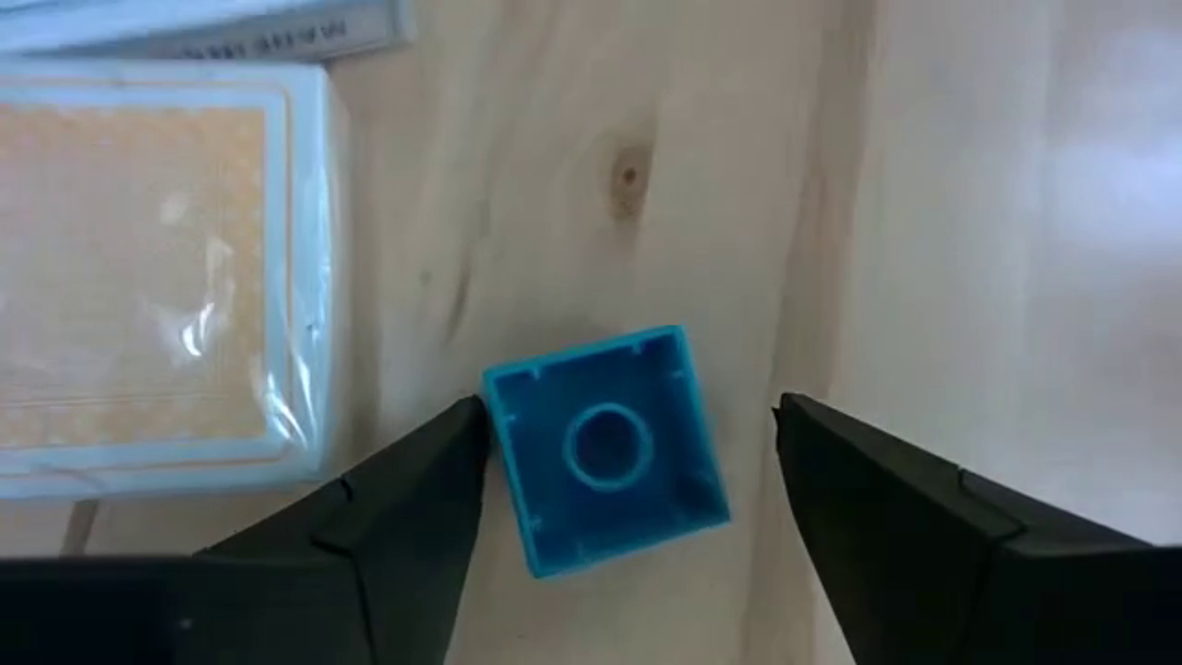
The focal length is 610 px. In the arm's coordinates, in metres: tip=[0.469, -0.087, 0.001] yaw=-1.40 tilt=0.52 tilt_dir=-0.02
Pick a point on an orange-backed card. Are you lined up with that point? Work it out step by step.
Orange-backed card: pixel (144, 278)
Going straight down, the gripper lands at: (646, 433)
Gap right in the picture ≈ -0.082 m
Gap up in the picture ≈ 0.025 m
Picture right, in the arm's axes = (cos(yaw), sin(yaw)) = (cos(-1.40), sin(-1.40)) = (0.170, -0.985)
Picture up, in the arm's axes = (-sin(yaw), cos(yaw)) = (0.985, 0.170)
Move = gap right × picture right + gap up × picture up = -0.082 × (0.170, -0.985) + 0.025 × (0.985, 0.170) = (0.011, 0.085) m
New position = tip + move = (0.469, -0.087) + (0.011, 0.085) = (0.480, -0.002) m
Distance to move = √(0.011² + 0.085²) = 0.086 m
Lined up (within 0.02 m)? 0.086 ≥ 0.02, so no
